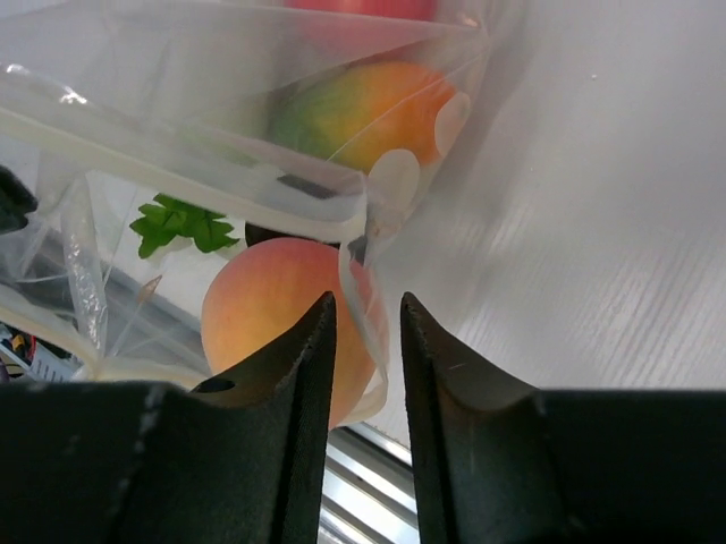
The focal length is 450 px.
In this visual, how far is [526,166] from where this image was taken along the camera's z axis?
0.811 ft

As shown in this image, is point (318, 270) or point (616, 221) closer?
point (318, 270)

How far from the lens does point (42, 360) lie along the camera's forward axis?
42.0cm

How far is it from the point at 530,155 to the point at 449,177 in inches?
1.82

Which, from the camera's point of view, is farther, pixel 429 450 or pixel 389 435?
pixel 389 435

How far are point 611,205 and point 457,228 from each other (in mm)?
82

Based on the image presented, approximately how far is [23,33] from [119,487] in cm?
52.1

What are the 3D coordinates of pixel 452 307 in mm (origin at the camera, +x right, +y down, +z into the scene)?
(51, 20, 270)

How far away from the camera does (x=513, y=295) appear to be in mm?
255

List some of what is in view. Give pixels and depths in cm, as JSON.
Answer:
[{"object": "white table", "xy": [589, 205], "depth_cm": 23.7}, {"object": "peach-coloured fruit", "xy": [271, 323], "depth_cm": 16.1}]

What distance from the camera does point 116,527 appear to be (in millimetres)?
35

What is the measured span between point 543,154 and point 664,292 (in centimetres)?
9.5

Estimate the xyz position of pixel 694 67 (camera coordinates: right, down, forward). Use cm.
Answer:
(16.0, -10.2, 21.5)

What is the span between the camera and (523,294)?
9.95 inches

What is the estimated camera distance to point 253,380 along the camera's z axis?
0.300 ft

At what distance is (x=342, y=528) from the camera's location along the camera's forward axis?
1.029 feet

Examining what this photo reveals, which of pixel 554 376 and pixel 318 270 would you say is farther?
pixel 554 376

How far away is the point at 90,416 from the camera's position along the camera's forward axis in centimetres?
4.0
